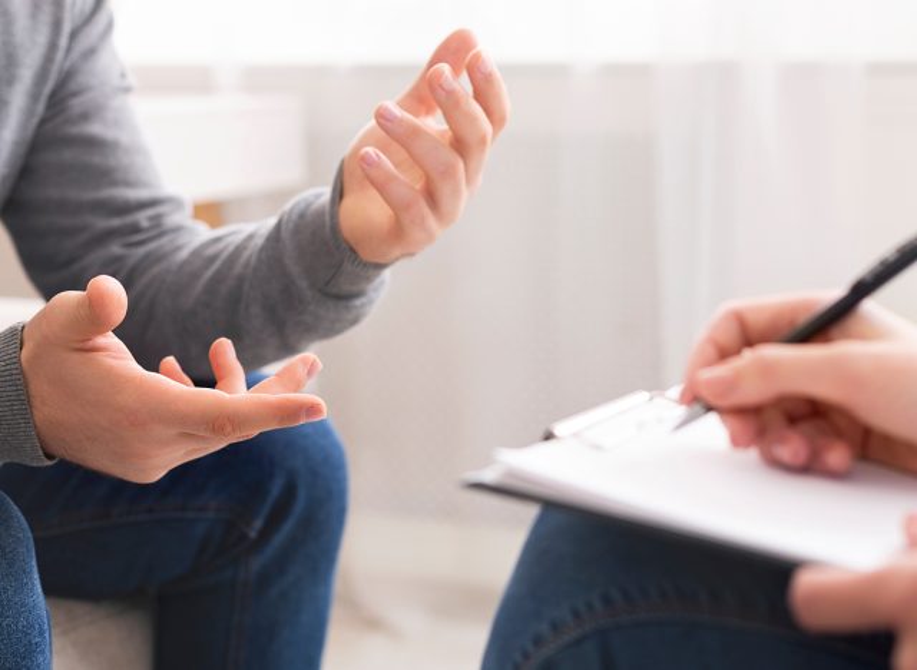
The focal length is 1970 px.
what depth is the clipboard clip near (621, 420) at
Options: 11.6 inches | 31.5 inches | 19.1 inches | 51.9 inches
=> 51.9 inches
